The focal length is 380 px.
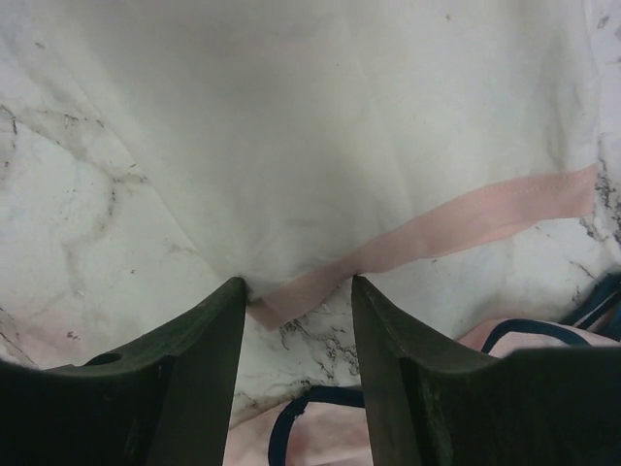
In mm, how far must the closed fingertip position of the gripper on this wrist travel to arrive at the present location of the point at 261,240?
23

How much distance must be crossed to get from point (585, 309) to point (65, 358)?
232 millimetres

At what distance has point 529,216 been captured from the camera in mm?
149

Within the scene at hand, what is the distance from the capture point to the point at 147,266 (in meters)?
0.158

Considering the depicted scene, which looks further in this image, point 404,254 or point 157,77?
point 404,254

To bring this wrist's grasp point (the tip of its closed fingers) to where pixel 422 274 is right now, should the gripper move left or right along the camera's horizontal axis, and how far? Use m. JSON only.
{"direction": "right", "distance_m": 0.052}

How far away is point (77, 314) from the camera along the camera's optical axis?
16.5 cm

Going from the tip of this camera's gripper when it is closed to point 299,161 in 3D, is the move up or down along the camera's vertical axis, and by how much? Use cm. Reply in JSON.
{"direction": "up", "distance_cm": 4.7}

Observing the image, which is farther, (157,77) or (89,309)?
(89,309)

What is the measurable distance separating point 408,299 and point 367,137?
0.071 m

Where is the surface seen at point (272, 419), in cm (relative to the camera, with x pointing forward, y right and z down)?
(17.2, -1.9, 8.4)

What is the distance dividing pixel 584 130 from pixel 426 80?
6.2cm

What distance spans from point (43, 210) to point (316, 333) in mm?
123

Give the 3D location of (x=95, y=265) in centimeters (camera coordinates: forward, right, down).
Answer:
(15.8, -9.1, 1.3)

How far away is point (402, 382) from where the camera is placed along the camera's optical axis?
66mm

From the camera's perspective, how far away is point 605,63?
0.134 meters

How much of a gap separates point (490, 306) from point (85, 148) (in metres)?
0.177

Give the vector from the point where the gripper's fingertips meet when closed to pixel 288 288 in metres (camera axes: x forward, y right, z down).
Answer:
(0.011, -0.004, 0.003)

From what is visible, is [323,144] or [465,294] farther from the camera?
[465,294]

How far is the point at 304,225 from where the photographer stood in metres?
0.151

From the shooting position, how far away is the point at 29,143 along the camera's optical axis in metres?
0.143

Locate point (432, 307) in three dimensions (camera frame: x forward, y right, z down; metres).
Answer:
(0.164, 0.051, 0.031)

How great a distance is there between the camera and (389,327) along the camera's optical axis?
92mm

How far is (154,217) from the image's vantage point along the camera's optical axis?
0.498ft

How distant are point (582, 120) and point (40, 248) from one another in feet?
0.713
